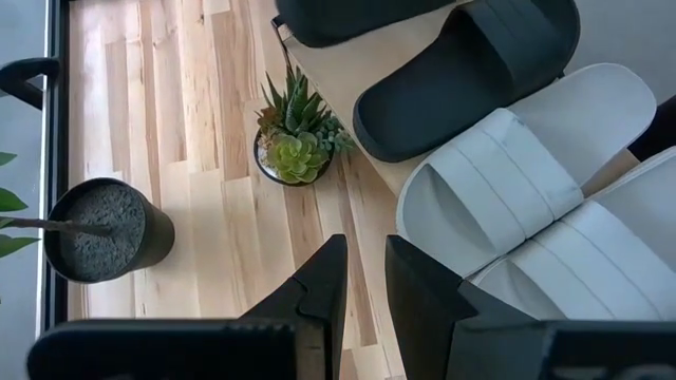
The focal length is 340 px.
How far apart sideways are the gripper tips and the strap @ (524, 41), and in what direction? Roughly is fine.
14 centimeters right
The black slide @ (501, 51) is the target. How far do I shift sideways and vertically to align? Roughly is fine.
12 centimeters right; 7 centimeters up
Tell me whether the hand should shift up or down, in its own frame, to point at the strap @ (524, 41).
up
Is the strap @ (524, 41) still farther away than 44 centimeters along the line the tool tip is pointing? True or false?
false
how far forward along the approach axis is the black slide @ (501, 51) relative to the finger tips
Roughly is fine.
around 20 centimeters
